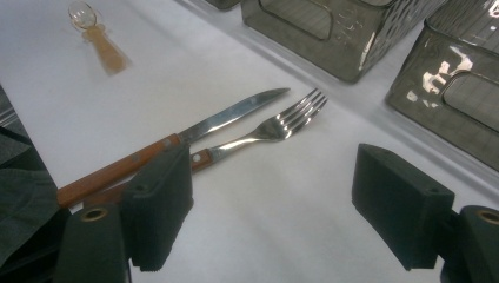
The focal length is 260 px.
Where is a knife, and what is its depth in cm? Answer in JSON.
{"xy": [72, 193], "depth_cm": 18.9}
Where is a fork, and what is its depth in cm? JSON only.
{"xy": [283, 125], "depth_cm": 21.7}
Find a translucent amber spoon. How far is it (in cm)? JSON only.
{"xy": [81, 14], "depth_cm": 32.5}
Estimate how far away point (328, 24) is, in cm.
20.8
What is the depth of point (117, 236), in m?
0.06
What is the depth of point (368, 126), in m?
0.21
